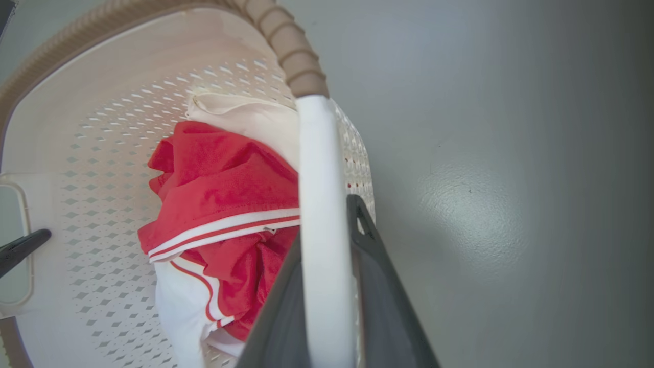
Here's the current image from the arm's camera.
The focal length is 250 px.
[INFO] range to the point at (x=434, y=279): 20 cm
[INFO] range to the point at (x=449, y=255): 20 cm
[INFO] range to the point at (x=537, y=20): 18 cm
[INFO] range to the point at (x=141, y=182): 25 cm
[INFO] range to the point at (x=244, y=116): 18 cm
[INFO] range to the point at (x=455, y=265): 19 cm
